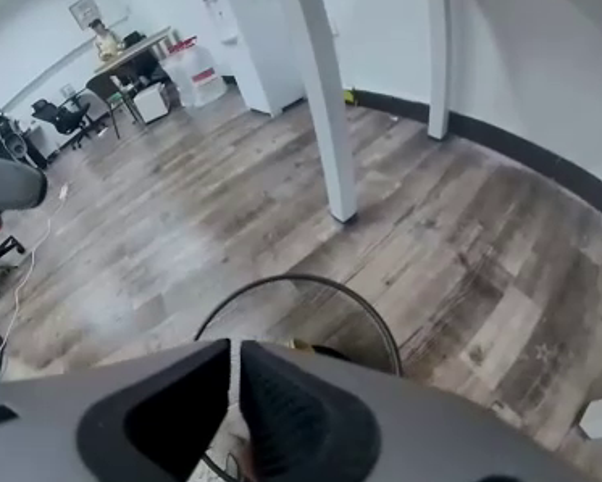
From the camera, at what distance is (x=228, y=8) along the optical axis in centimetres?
75.9

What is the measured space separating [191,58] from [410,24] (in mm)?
1643

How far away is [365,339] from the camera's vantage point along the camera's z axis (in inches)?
19.09

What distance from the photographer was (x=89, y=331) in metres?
0.606

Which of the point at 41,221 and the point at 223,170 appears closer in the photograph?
the point at 223,170

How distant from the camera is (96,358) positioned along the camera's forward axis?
1.778ft

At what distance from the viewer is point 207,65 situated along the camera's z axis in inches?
60.16

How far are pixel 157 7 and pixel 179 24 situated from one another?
578 millimetres

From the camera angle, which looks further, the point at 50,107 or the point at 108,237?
the point at 50,107

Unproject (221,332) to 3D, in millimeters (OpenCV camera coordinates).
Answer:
(-182, 225, 546)

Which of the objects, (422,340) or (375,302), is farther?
(375,302)

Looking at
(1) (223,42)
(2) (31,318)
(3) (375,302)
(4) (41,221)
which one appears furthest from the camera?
(4) (41,221)

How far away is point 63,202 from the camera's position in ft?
4.472

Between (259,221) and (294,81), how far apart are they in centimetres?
89.3

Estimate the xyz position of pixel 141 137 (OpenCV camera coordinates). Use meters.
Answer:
(-1.361, -0.900, 1.683)

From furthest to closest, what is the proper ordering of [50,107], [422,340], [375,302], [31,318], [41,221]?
[50,107] → [41,221] → [31,318] → [375,302] → [422,340]

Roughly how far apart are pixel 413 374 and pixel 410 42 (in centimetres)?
94.8

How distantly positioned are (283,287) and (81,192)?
1858 mm

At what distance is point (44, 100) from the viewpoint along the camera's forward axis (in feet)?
6.816

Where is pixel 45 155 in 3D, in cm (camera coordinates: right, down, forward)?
(-473.0, -156.5, 281.2)

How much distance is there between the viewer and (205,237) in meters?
0.752

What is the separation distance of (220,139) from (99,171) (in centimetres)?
125.4

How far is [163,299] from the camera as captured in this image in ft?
2.087
